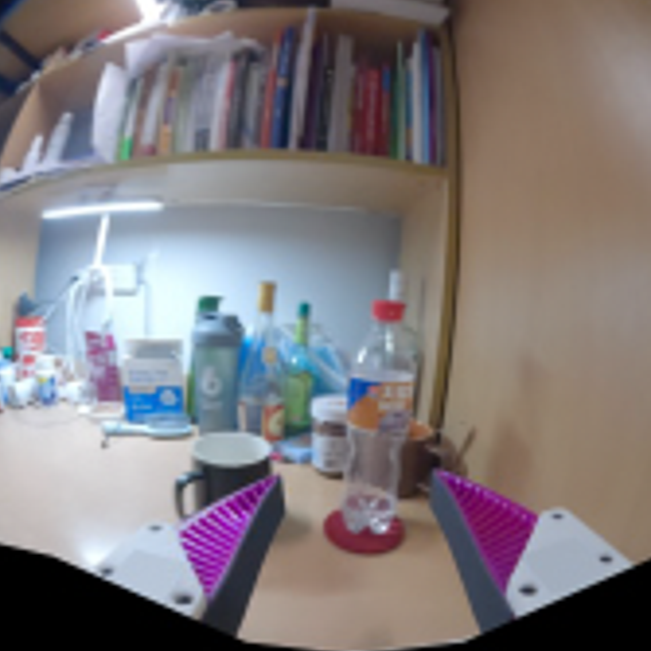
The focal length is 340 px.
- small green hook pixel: No small green hook in view.
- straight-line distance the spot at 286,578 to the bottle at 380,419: 7 inches.
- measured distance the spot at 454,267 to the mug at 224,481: 16 inches.
